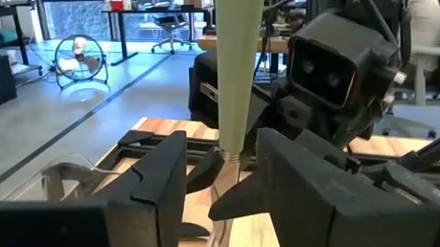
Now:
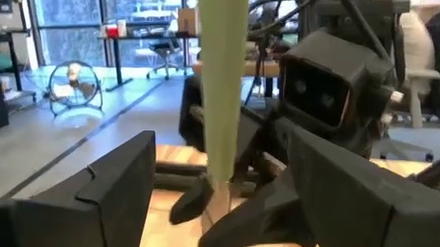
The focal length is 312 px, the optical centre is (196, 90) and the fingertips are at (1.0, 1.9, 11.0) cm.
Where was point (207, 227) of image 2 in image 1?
[215, 197]
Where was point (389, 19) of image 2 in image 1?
[397, 2]
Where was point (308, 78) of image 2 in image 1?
[315, 58]
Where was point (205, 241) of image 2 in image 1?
[214, 210]
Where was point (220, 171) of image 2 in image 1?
[231, 147]
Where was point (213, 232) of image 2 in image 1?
[220, 202]
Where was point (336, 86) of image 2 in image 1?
[342, 67]
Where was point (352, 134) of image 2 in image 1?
[355, 113]
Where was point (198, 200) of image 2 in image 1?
[208, 173]
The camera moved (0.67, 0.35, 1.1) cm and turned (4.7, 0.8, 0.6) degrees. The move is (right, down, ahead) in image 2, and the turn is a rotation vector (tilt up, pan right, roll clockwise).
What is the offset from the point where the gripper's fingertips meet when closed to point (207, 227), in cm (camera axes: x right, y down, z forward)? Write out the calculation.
Match in image 1: (215, 197)
Lens distortion: small
With the camera's turn undone = (215, 197) rotated by (-4.7, -0.8, -0.6) degrees = (212, 226)
Disparity in x = 212 − 207 = 5 px, too small to triangulate
Estimated depth ≈ 16.6 cm
Right of the camera = (x − centre x) × depth / focal length = (207 − 196) × 16.6 / 312 = 0.6 cm
Down from the camera = (y − centre y) × depth / focal length = (227 − 90) × 16.6 / 312 = 7.3 cm
Offset = (right, down, depth) − fingertips = (0.6, 7.3, 16.6) − (1.0, 1.9, 11.0) = (-0.4, 5.4, 5.6) cm
Is that point where the fingertips would close? no
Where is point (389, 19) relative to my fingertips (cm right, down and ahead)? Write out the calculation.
Match in image 1: (397, 2)
Lens distortion: small
With the camera's turn undone = (397, 2) rotated by (-4.7, -0.8, -0.6) degrees = (386, 28)
Disparity in y = 28 − 19 = 9 px, too small to triangulate
Estimated depth ≈ 22.2 cm
Right of the camera ≈ 13.9 cm
Down from the camera ≈ -5.1 cm
Offset = (right, down, depth) − fingertips = (13.9, -5.1, 22.2) − (1.0, 1.9, 11.0) = (12.9, -7.0, 11.2) cm
Is that point where the fingertips would close? no
